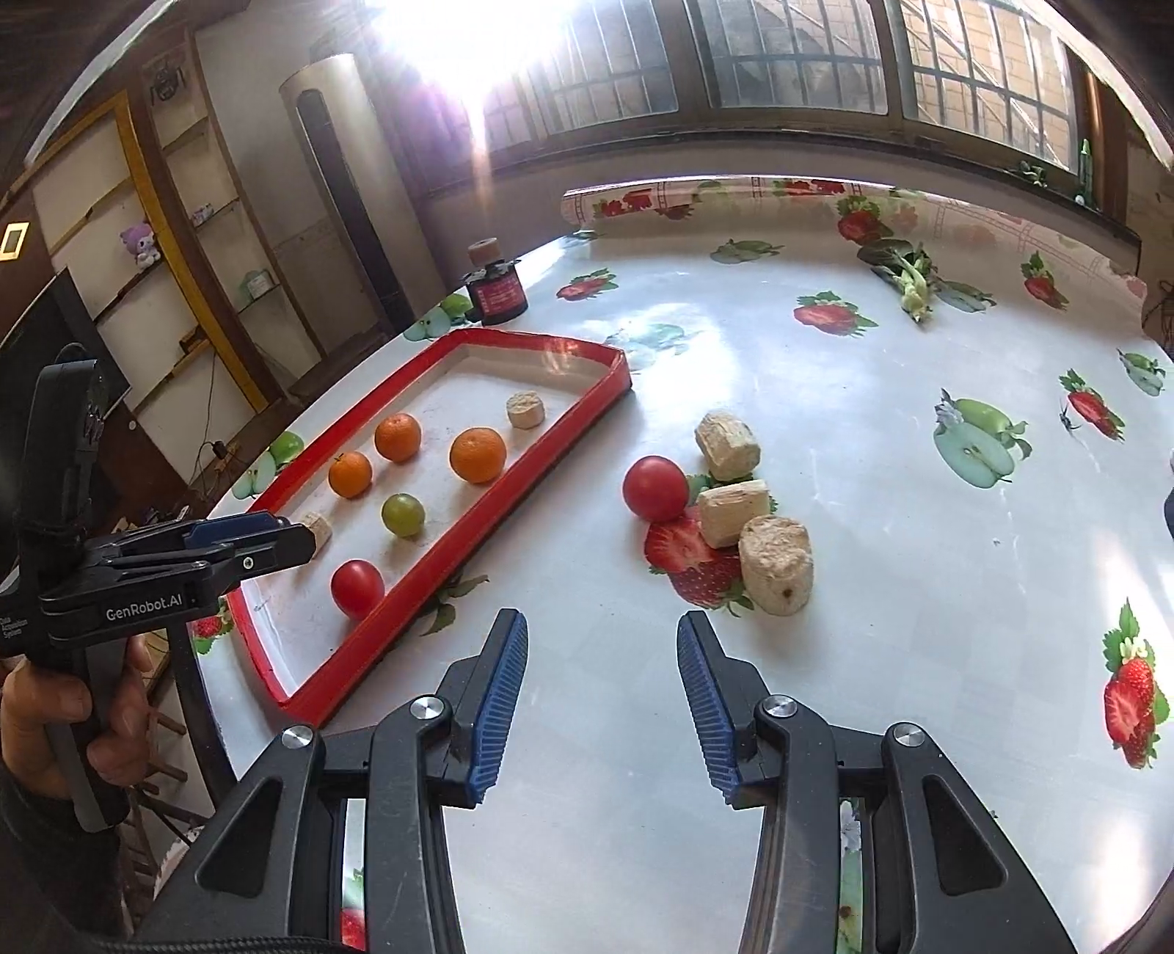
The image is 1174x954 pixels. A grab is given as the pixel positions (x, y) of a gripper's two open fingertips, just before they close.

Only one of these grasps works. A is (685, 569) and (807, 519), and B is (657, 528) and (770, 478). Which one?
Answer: A

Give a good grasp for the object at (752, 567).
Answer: [[688, 588], [820, 516]]

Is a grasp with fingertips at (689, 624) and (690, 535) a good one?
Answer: No

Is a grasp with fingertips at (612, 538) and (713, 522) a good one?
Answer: No

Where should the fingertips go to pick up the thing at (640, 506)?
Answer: [[614, 505], [702, 492]]

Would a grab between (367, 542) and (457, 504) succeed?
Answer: Yes

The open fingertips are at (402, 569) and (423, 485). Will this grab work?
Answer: Yes

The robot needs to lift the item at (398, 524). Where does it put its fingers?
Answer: [[382, 549], [440, 500]]

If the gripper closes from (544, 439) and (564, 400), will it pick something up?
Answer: No

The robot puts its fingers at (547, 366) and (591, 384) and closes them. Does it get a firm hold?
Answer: No

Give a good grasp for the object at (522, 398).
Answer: [[489, 420], [575, 414]]

